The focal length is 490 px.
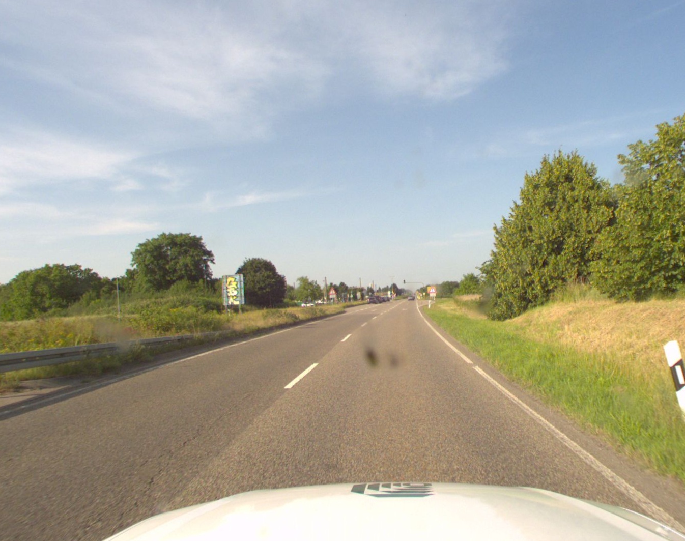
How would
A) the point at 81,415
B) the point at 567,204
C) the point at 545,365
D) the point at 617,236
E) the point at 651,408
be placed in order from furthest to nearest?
the point at 567,204
the point at 617,236
the point at 545,365
the point at 81,415
the point at 651,408

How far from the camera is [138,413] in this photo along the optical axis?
22.5ft

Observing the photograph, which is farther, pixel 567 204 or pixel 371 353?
pixel 567 204

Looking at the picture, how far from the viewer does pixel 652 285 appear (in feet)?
42.3

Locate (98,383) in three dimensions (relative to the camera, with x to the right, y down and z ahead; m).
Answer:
(-4.45, 2.08, 9.45)

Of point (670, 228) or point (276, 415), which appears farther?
point (670, 228)

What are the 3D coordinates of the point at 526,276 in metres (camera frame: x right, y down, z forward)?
(9.58, 0.30, 24.78)

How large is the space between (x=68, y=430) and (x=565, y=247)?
877 inches

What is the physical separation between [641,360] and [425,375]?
3815 millimetres

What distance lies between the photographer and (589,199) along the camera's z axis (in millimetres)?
24168

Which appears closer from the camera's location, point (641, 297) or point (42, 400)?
point (42, 400)

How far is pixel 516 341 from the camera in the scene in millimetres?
13414

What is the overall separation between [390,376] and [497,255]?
64.8ft

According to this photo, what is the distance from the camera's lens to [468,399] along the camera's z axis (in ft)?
23.0

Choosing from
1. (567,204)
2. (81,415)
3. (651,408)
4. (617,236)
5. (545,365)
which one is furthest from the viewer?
(567,204)

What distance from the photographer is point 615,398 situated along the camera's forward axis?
18.8ft

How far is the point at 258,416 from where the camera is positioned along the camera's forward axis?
635 centimetres

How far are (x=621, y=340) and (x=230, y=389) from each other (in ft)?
26.1

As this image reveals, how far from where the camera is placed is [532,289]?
24.3 meters

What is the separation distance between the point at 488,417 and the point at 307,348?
9.16 metres

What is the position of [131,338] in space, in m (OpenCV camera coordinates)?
(-5.39, 1.78, 13.24)

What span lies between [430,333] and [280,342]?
6046 millimetres

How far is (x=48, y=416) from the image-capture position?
22.5 ft
